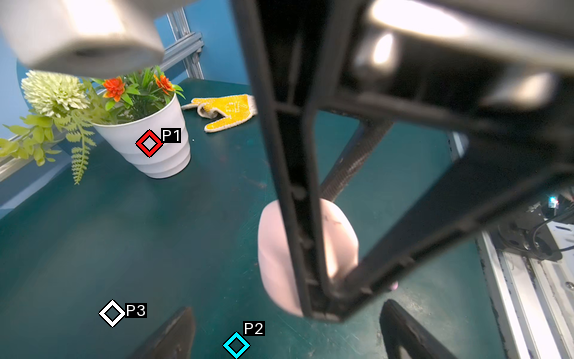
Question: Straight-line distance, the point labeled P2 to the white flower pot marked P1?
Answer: They're about 28.5 centimeters apart.

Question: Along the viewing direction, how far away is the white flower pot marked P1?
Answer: Somewhere near 30.4 centimeters.

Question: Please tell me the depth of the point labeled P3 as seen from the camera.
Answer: I'd estimate 24.5 centimeters.

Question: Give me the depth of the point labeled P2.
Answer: Somewhere near 22.3 centimeters.

